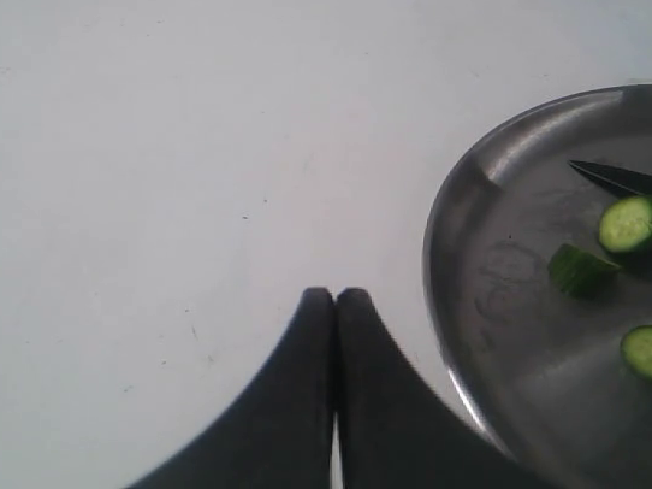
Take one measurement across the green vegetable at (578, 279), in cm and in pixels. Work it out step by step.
Real size: about 1.9 cm
Edges: (572, 294), (590, 253)
Size in the image = sqrt((590 - 572)^2 + (294 - 253)^2) = 45 px
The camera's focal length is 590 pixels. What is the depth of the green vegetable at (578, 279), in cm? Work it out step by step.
Depth = focal length * real size / size in the image = 590 * 1.9 / 45 = 24.9 cm
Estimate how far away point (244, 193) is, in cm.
31.8
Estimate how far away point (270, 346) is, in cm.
24.9
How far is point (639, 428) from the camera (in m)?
0.211
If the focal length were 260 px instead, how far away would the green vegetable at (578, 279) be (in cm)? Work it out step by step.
Depth = focal length * real size / size in the image = 260 * 1.9 / 45 = 11.0 cm
